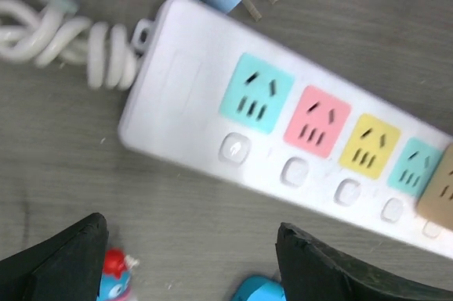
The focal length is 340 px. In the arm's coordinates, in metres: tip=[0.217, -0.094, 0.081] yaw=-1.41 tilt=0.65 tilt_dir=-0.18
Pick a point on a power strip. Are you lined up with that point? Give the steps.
Power strip: pixel (179, 117)
Spot straight below the gripper: (165, 188)
Gap right in the image ≈ 0.003 m
Gap up in the image ≈ 0.047 m
Image right, in the arm's axes = (cos(yaw), sin(yaw)) = (cos(-1.41), sin(-1.41)) = (0.160, -0.987)
Image up, in the arm's axes = (-sin(yaw), cos(yaw)) = (0.987, 0.160)
Move = gap right × image right + gap up × image up = 0.003 × (0.160, -0.987) + 0.047 × (0.987, 0.160) = (0.047, 0.005) m
Goal = tip + move = (0.217, -0.094) + (0.047, 0.005) = (0.264, -0.089) m
Distance to move = √(0.047² + 0.005²) = 0.047 m
Lined up (within 0.02 m)? 0.047 ≥ 0.02, so no
